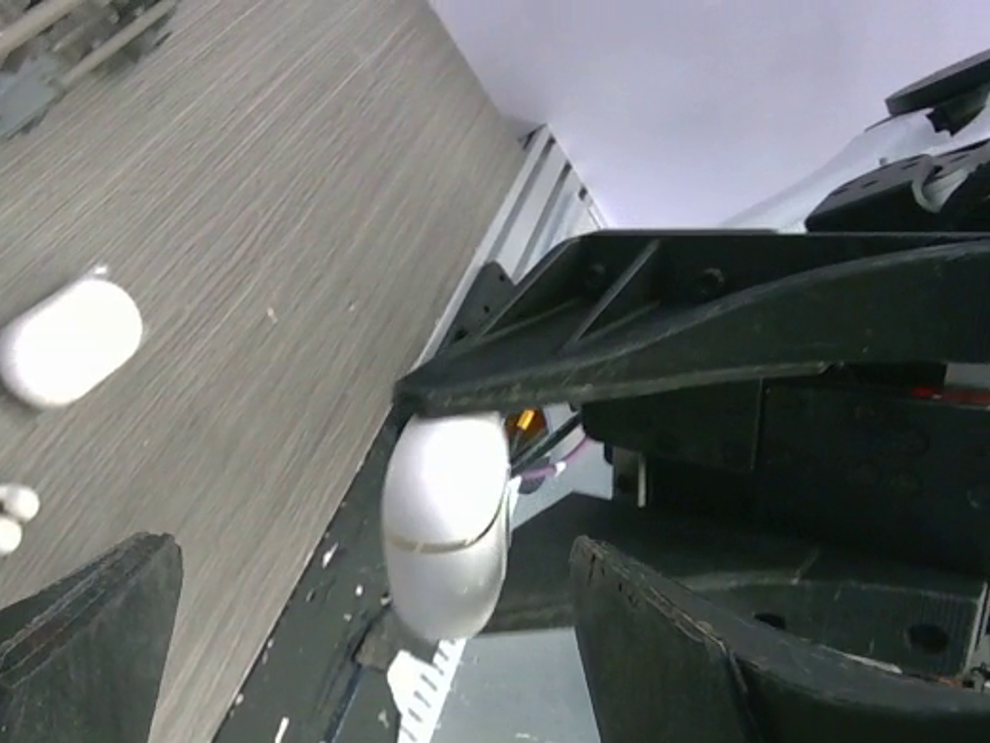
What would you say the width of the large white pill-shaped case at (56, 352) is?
roughly 3.9 centimetres

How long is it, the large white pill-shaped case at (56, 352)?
roughly 6.6 centimetres

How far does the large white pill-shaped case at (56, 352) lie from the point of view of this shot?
roughly 29.9 centimetres

